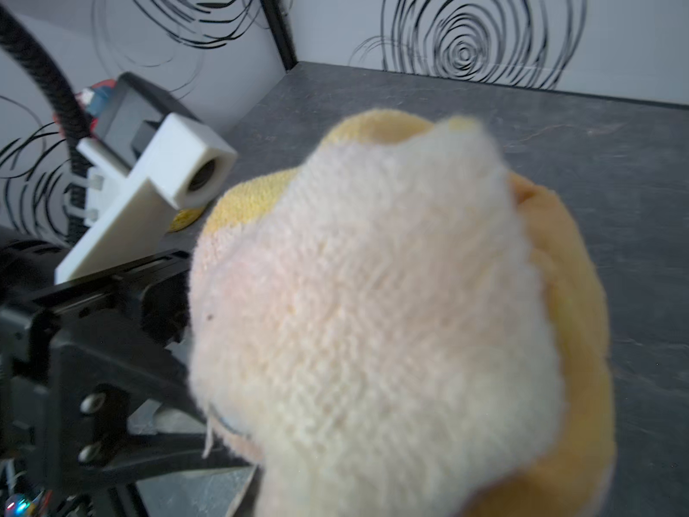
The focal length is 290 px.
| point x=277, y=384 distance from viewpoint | 4.9 cm |
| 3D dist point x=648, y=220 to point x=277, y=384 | 42.8 cm |
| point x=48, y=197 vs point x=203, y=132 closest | point x=203, y=132 |
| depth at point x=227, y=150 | 12.8 cm |
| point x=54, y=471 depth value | 9.5 cm |
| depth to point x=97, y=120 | 11.3 cm |
